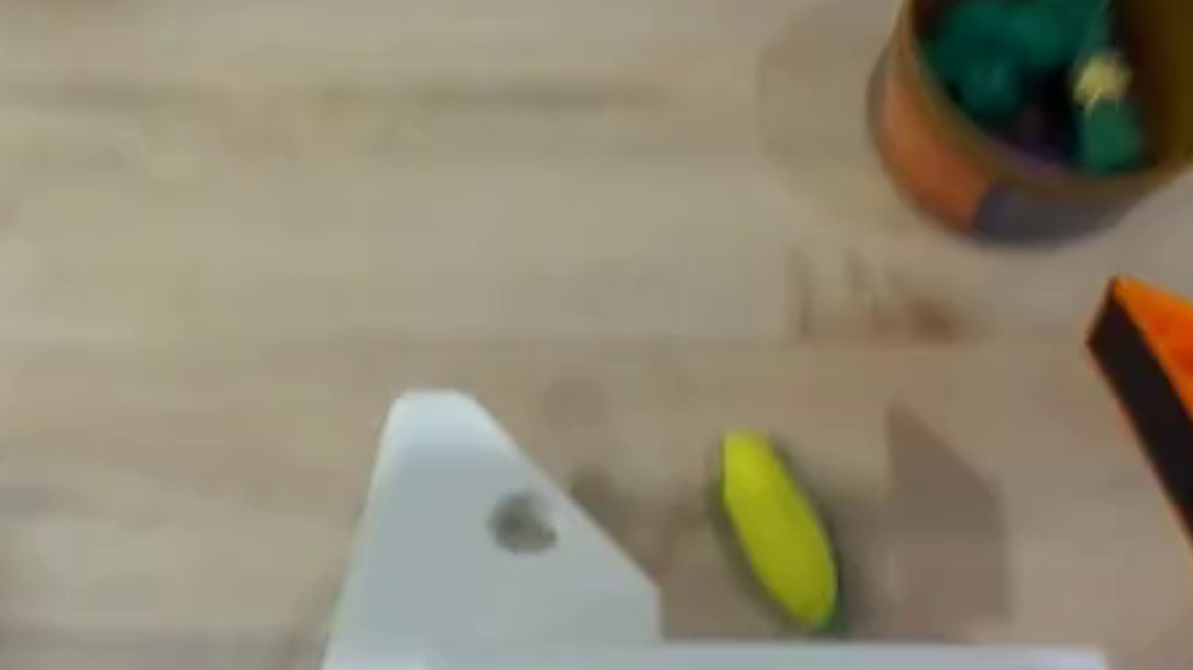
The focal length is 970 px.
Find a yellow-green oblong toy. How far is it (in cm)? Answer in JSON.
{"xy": [772, 524], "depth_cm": 40.3}
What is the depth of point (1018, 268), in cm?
46.9
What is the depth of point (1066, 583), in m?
0.420
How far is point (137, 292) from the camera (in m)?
0.476
